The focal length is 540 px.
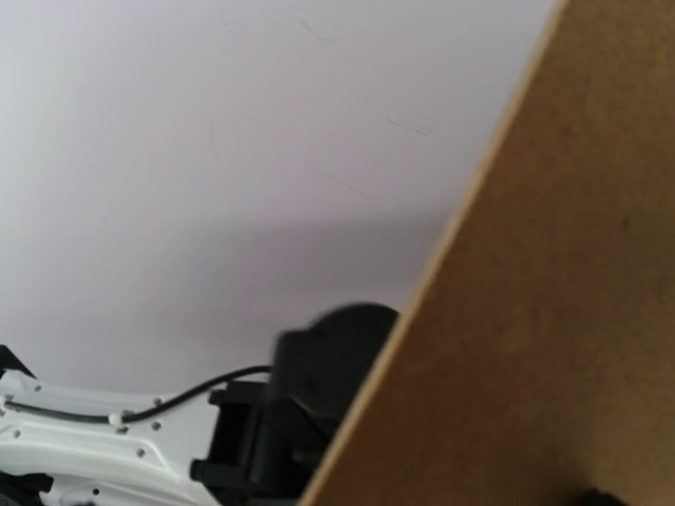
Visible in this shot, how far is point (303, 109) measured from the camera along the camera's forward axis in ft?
1.655

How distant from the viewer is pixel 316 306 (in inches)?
24.11

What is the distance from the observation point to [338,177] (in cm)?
54.1

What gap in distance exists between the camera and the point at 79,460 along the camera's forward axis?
0.983ft

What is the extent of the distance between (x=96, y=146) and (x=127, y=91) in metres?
0.064

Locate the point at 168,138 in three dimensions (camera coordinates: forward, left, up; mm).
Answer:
(503, 159, 111)

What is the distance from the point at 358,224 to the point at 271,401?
0.367 meters

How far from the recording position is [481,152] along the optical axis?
0.544 meters

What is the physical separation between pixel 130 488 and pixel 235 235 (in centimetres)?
27.7

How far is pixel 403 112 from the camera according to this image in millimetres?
516

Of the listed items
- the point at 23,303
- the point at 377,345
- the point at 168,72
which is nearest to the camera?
the point at 377,345

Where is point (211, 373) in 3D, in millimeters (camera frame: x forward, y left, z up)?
(643, 148, -148)

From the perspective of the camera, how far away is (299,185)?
0.541m

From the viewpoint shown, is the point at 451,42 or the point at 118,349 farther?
the point at 118,349

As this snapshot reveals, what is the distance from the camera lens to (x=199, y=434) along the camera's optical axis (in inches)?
11.63

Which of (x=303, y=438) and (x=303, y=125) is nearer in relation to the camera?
(x=303, y=438)

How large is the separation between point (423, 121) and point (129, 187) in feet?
0.992

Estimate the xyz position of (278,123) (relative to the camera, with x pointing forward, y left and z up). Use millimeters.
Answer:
(509, 51, 125)

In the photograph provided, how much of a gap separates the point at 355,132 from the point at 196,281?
0.775 ft

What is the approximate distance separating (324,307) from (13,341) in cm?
38.1

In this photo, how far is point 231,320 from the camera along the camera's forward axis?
61.0cm

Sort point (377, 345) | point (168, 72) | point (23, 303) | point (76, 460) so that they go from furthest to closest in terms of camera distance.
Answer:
point (23, 303), point (168, 72), point (76, 460), point (377, 345)

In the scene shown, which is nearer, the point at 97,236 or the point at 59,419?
the point at 59,419
